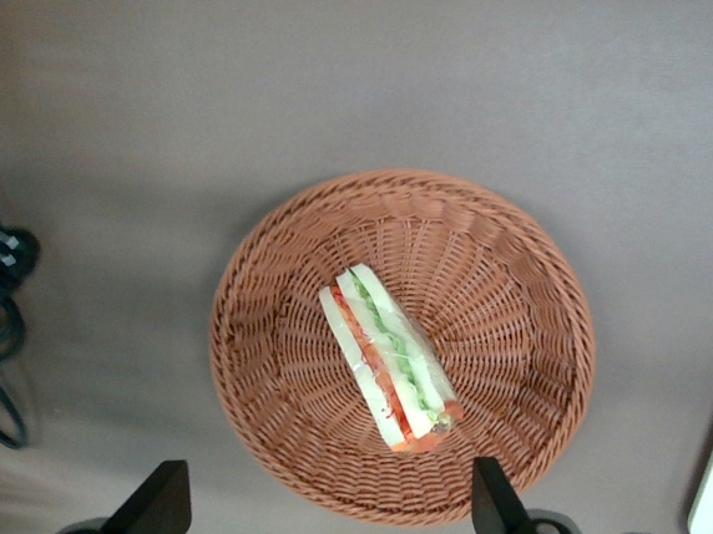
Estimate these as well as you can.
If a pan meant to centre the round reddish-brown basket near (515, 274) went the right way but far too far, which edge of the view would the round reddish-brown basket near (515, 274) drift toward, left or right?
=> left
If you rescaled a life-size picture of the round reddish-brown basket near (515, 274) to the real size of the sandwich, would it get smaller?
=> yes
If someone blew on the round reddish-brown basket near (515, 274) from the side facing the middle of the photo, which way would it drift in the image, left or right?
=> right
